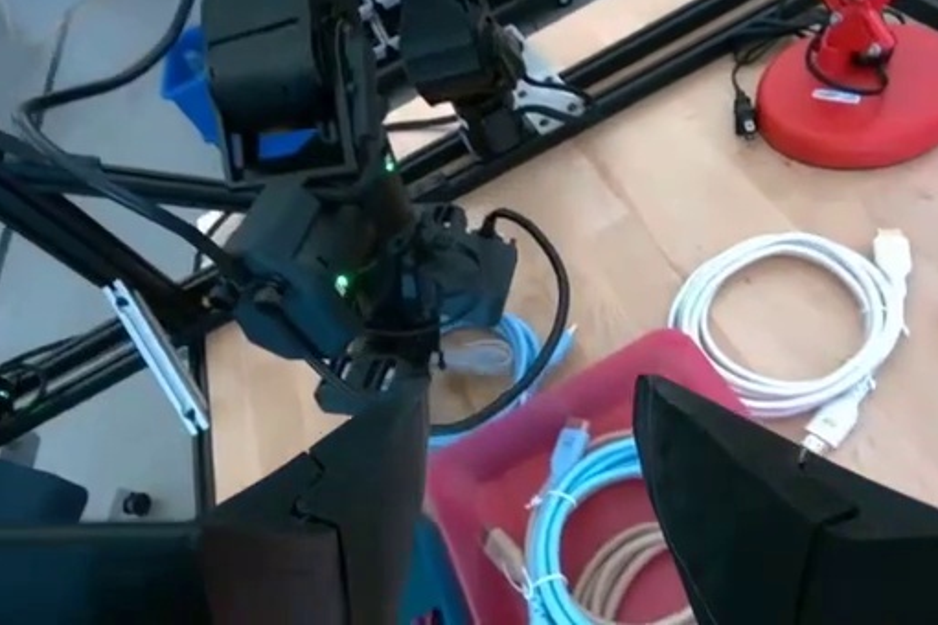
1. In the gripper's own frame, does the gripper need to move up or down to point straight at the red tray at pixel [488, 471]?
down
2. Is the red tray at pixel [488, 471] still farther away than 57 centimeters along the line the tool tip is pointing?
nope
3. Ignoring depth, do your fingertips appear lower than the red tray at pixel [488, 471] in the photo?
nope
